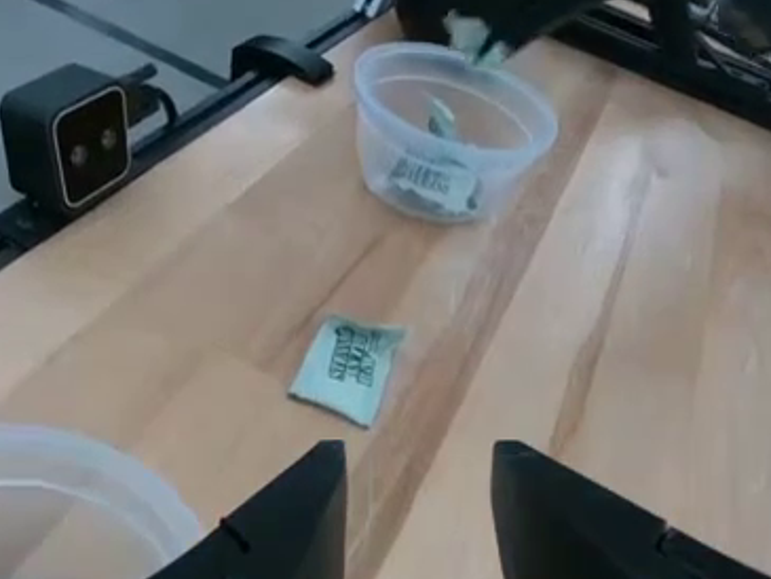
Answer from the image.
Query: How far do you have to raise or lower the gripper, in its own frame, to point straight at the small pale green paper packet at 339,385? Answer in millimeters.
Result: 50mm down
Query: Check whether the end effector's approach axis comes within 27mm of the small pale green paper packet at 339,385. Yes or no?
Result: no
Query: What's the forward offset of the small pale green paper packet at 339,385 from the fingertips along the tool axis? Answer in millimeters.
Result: 149mm
